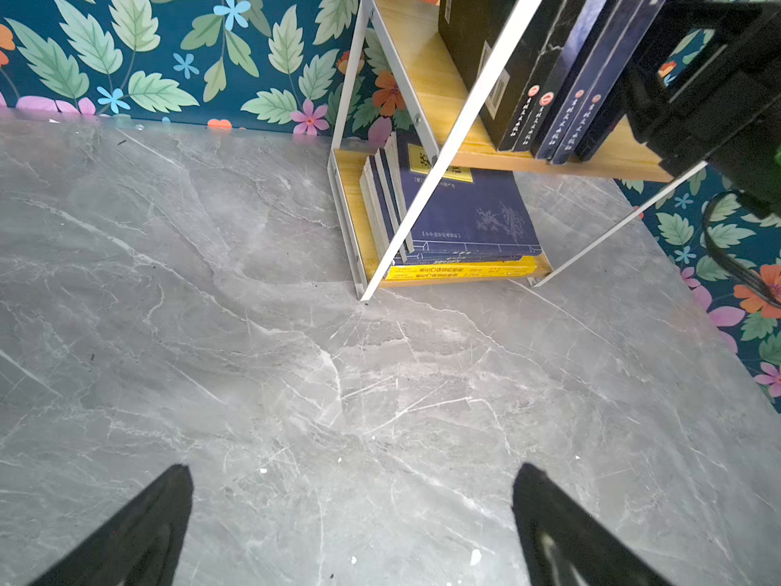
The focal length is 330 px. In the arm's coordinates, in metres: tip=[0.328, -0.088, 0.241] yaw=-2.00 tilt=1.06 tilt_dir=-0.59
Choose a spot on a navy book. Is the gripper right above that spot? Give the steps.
Navy book: pixel (564, 153)
Spot straight below the gripper: (277, 511)
Offset right in the picture ≈ 0.166 m
Offset up in the picture ≈ 0.205 m
Picture right, in the arm's axes = (cos(yaw), sin(yaw)) = (cos(-2.00), sin(-2.00)) = (-0.416, -0.909)
Picture up, in the arm's axes = (-sin(yaw), cos(yaw)) = (0.909, -0.416)
Move = offset right × picture right + offset up × picture up = 0.166 × (-0.416, -0.909) + 0.205 × (0.909, -0.416) = (0.117, -0.236) m
Goal = tip + move = (0.328, -0.088) + (0.117, -0.236) = (0.445, -0.324) m
Length of the move = √(0.117² + (-0.236)²) = 0.263 m
Lined up (within 0.02 m)? 0.263 ≥ 0.02, so no
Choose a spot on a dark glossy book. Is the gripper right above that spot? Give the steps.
Dark glossy book: pixel (593, 19)
Spot straight below the gripper: (277, 511)
Offset right in the picture ≈ 0.116 m
Offset up in the picture ≈ 0.199 m
Picture right, in the arm's axes = (cos(yaw), sin(yaw)) = (cos(-2.00), sin(-2.00)) = (-0.416, -0.909)
Picture up, in the arm's axes = (-sin(yaw), cos(yaw)) = (0.909, -0.416)
Move = offset right × picture right + offset up × picture up = 0.116 × (-0.416, -0.909) + 0.199 × (0.909, -0.416) = (0.133, -0.188) m
Goal = tip + move = (0.328, -0.088) + (0.133, -0.188) = (0.461, -0.276) m
Length of the move = √(0.133² + (-0.188)²) = 0.230 m
Lined up (within 0.02 m)? 0.230 ≥ 0.02, so no
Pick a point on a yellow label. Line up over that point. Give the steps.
Yellow label: pixel (417, 161)
Spot straight below the gripper: (277, 511)
Offset right in the picture ≈ 0.105 m
Offset up in the picture ≈ 0.301 m
Picture right, in the arm's axes = (cos(yaw), sin(yaw)) = (cos(-2.00), sin(-2.00)) = (-0.416, -0.909)
Picture up, in the arm's axes = (-sin(yaw), cos(yaw)) = (0.909, -0.416)
Move = offset right × picture right + offset up × picture up = 0.105 × (-0.416, -0.909) + 0.301 × (0.909, -0.416) = (0.230, -0.221) m
Goal = tip + move = (0.328, -0.088) + (0.230, -0.221) = (0.558, -0.309) m
Length of the move = √(0.230² + (-0.221)²) = 0.319 m
Already lined up (within 0.02 m)? 0.319 ≥ 0.02, so no
